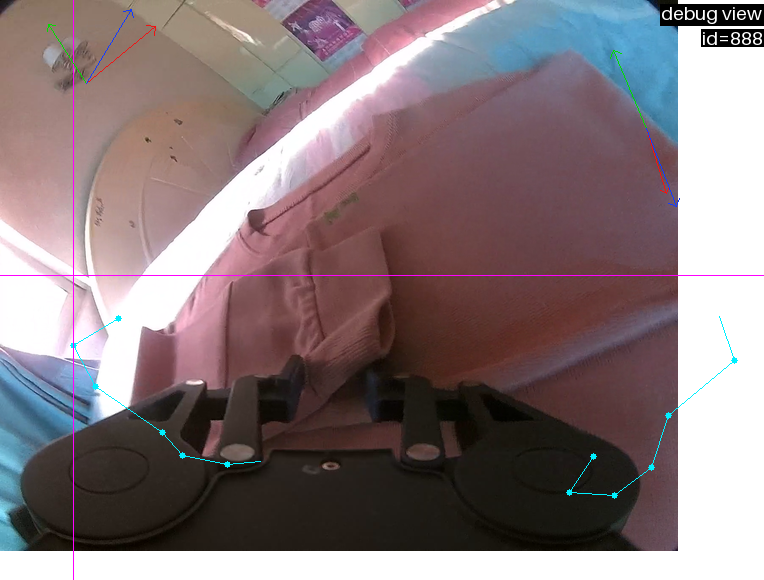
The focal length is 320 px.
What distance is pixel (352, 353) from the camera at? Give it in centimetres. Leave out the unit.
13.8
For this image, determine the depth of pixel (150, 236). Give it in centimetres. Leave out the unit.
105.0
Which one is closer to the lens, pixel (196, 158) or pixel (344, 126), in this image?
pixel (344, 126)
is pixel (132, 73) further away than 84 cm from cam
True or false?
true
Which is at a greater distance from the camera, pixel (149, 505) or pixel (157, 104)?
pixel (157, 104)
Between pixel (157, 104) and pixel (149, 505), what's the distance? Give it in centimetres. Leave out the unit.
200.0
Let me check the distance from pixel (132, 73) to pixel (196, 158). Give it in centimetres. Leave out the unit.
81.6
